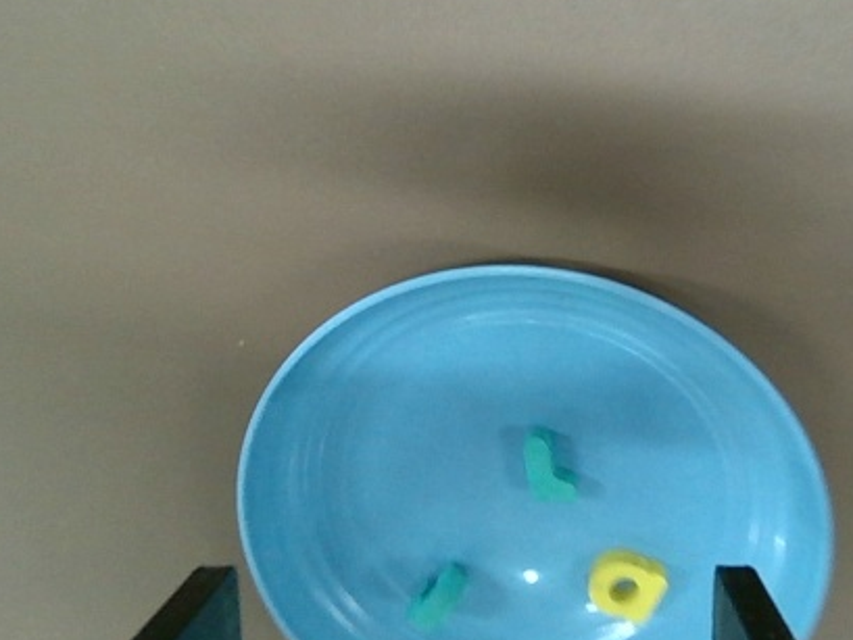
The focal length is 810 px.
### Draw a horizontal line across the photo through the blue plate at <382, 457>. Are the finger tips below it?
yes

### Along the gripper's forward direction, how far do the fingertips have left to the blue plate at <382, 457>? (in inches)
about 4.9 inches

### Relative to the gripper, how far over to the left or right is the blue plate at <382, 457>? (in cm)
left by 4.3 centimetres

